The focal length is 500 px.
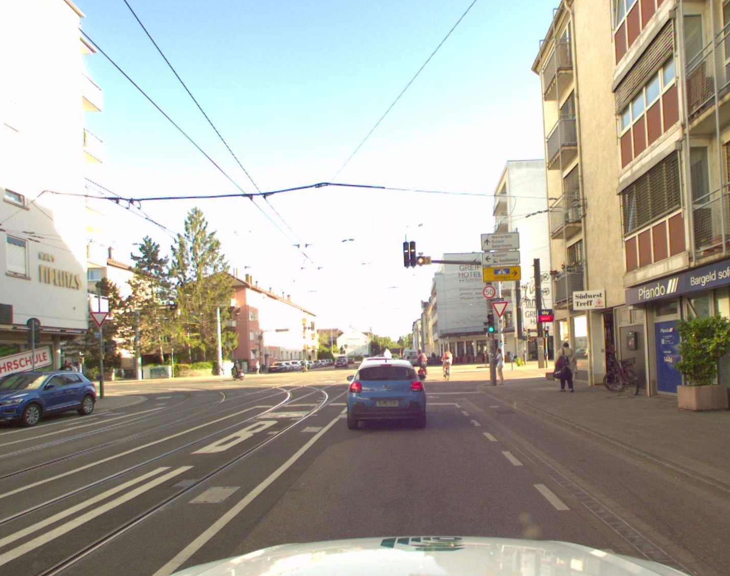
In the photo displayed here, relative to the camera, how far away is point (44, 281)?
22.3m

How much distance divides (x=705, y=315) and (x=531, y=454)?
6150mm

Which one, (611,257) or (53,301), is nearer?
(611,257)

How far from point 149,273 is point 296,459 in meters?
59.9

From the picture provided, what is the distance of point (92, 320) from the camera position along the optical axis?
24.4 meters

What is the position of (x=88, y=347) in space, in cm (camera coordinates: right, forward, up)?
(-3110, 5977, -699)

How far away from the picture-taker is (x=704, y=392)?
9.01 metres

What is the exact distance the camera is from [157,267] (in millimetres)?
60785

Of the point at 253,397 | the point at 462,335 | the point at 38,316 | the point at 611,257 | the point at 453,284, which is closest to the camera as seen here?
the point at 611,257

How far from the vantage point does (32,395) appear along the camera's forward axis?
49.7 ft

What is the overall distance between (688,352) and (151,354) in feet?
234

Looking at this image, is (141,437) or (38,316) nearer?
(141,437)

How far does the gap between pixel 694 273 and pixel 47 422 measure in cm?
1797

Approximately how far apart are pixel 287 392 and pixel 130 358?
55947 mm

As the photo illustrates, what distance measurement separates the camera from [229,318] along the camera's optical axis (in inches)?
2533

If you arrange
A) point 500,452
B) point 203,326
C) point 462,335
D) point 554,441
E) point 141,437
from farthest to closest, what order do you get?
point 462,335 → point 203,326 → point 141,437 → point 554,441 → point 500,452

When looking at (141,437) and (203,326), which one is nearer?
(141,437)

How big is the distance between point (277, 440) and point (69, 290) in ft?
61.4

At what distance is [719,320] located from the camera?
903 cm

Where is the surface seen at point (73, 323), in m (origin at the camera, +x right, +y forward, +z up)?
(-12.93, 23.75, -1.71)

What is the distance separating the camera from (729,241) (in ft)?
31.0

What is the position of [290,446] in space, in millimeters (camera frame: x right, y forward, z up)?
(-1275, 8611, -2750)

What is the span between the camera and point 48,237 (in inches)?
901
